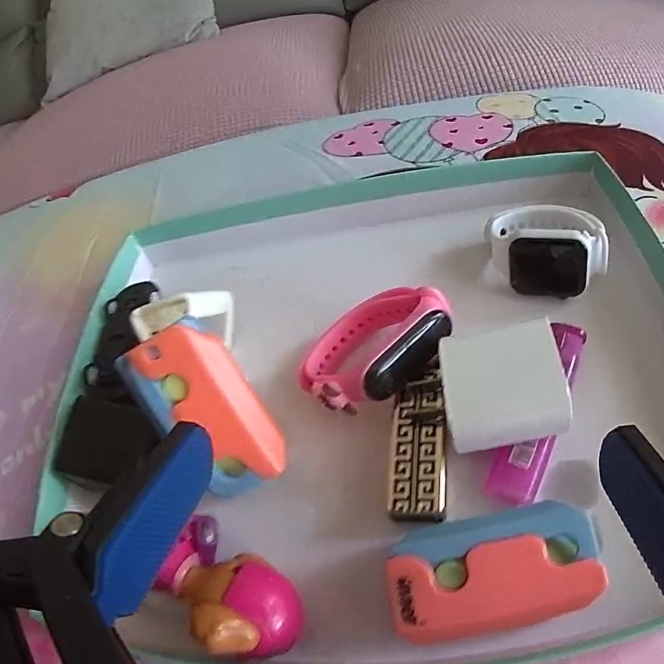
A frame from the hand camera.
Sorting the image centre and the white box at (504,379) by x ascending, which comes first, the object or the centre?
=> The centre
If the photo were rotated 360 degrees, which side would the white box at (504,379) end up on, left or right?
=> Right
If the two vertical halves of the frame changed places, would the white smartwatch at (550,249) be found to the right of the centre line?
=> No
